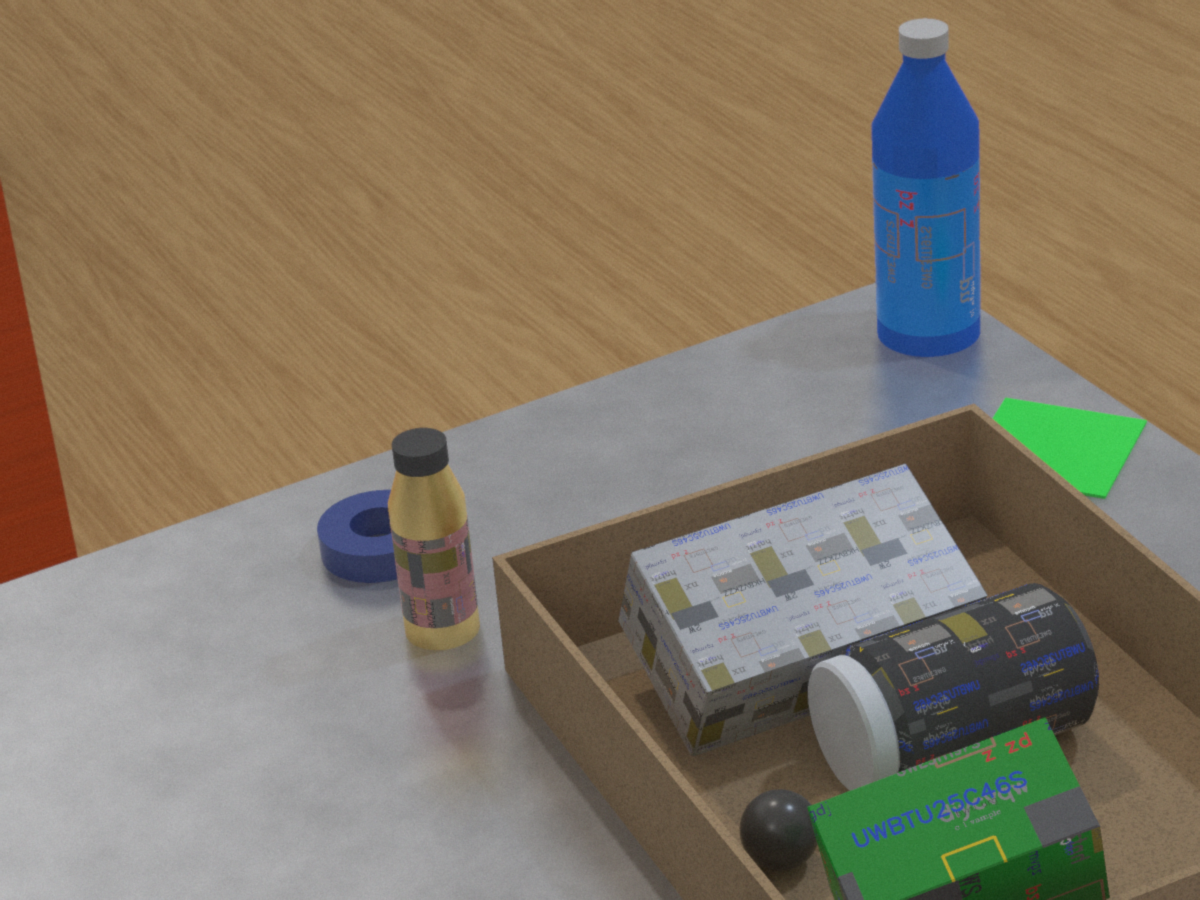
Please identify which of the box located at (785, 600) and the bottle located at (926, 202) is nearest the camera.
the box
Please identify which of the spot at (800, 481) and the spot at (959, 10) is nearest the camera.
the spot at (800, 481)
Please identify which of the spot at (1038, 714) and the spot at (715, 455) is nearest the camera.
the spot at (1038, 714)
Please identify which of the jar located at (953, 684) and the spot at (266, 234) is nearest the camera.
the jar located at (953, 684)
